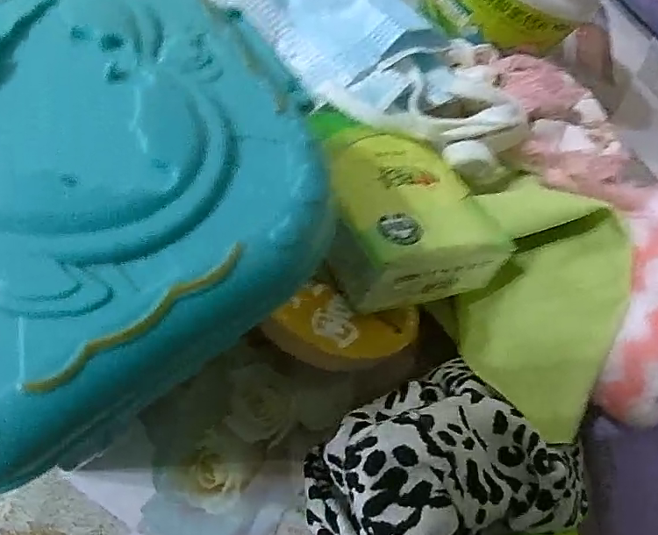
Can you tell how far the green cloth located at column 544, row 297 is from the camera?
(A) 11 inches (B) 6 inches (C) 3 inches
B

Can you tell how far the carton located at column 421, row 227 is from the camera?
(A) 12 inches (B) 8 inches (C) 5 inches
C

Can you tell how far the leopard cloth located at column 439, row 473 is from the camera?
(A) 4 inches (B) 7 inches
A

